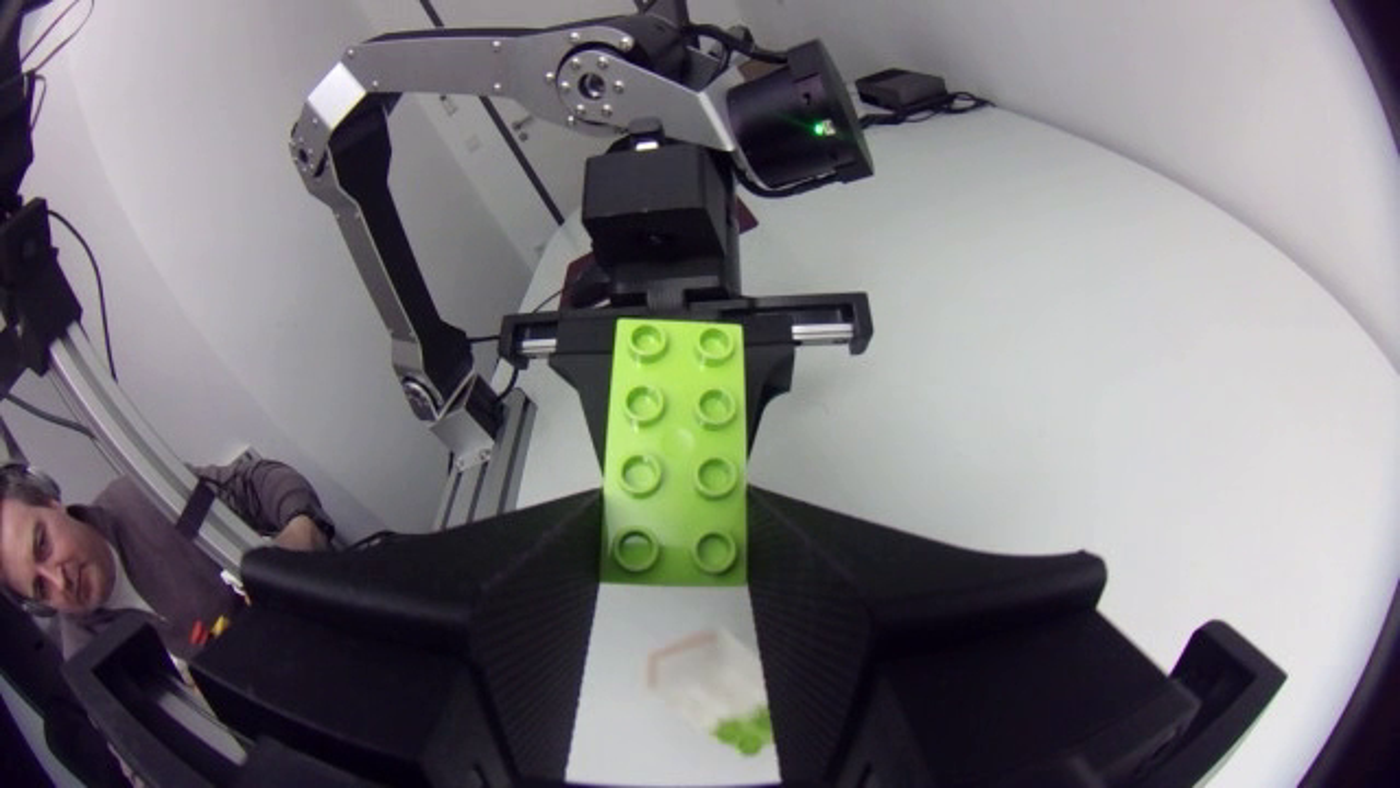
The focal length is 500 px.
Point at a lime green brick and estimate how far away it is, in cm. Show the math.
Location: (679, 423)
Opposite edges: (607, 453), (744, 453)
Apparent span = 744 - 607 = 137 px
Physical span ~ 3.2 cm
Depth = focal length * physical span / apparent span = 500 * 3.2 / 137 = 11.7 cm
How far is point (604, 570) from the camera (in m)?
0.10
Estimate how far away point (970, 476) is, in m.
0.28
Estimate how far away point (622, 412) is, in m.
0.12
